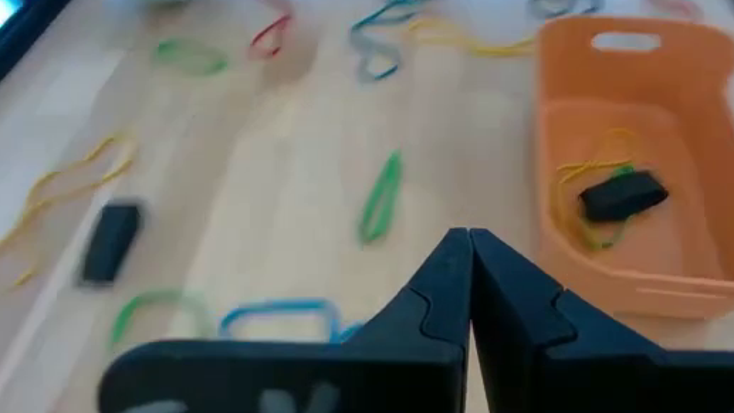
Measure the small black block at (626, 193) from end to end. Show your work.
Physical size ≈ 5.3 cm
Edges: (585, 212), (656, 181)
Apparent size = √((656 − 585)² + (212 − 181)²) = 77 px
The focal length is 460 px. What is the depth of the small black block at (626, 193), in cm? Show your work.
Distance = focal length × physical size / apparent size = 460 × 5.3 / 77 = 31.7 cm
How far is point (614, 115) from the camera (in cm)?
37.2
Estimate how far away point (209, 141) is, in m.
0.369
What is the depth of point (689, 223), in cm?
31.1
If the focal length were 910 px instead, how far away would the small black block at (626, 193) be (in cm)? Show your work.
Distance = focal length × physical size / apparent size = 910 × 5.3 / 77 = 62.6 cm
